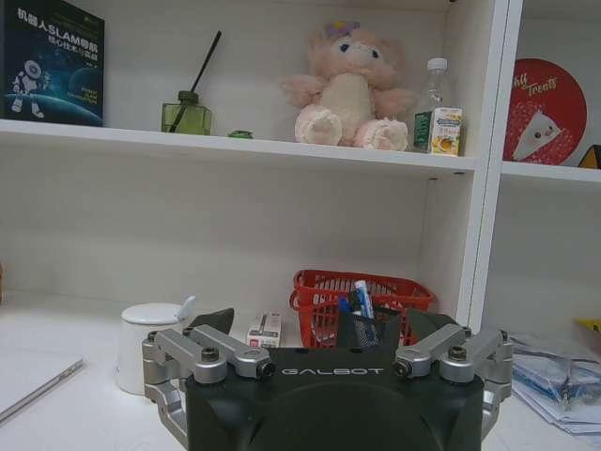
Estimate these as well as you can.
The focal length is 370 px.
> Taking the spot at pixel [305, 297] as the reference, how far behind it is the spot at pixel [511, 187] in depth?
Around 115 millimeters, I think.
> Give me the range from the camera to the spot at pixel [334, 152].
Roughly 538 millimeters from the viewpoint.
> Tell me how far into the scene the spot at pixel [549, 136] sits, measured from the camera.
About 675 millimeters.
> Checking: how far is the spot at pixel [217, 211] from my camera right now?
Roughly 789 millimeters.
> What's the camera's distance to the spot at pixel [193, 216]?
792 millimeters.
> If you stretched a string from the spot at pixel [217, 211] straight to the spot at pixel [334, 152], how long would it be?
They're about 347 millimeters apart.
